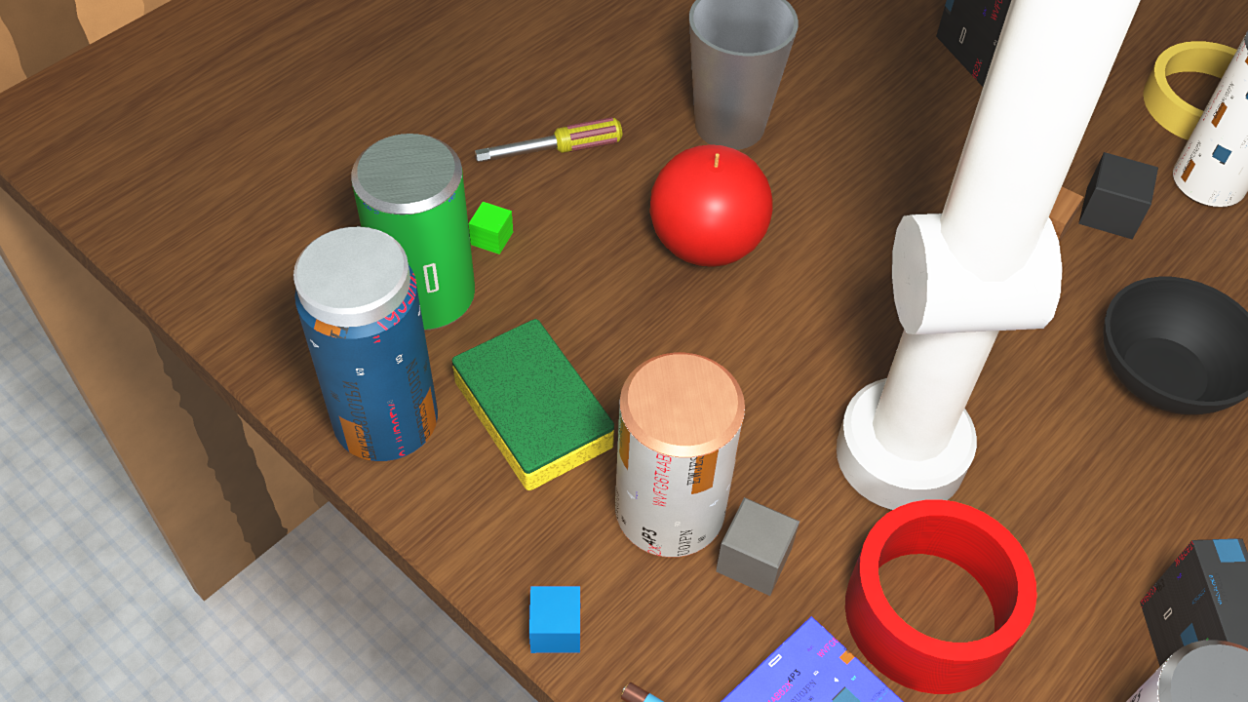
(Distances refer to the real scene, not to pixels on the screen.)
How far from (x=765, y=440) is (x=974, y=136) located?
0.284 metres

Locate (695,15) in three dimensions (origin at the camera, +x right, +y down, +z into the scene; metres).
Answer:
(0.050, -0.236, 0.883)

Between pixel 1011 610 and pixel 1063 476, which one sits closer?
pixel 1011 610

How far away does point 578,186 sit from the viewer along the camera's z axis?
91.3cm

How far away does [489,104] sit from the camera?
37.82 inches

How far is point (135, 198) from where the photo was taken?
89.5 cm

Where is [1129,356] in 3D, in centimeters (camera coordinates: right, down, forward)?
(33.4, 0.4, 83.2)

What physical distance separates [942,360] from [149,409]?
91.6cm

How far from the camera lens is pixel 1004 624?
0.671m

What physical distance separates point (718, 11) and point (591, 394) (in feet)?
1.026

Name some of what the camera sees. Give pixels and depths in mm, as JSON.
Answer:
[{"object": "cup", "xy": [734, 77], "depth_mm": 871}, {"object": "cube", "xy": [555, 620], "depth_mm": 687}]

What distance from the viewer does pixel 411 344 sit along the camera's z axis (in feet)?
2.293

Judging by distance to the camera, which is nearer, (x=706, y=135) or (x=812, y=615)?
(x=812, y=615)

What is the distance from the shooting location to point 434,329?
83.0 cm

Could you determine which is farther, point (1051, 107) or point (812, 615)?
point (812, 615)

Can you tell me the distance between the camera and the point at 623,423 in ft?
2.163

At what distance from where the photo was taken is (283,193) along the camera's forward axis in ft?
2.958

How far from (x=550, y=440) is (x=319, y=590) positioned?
3.133ft
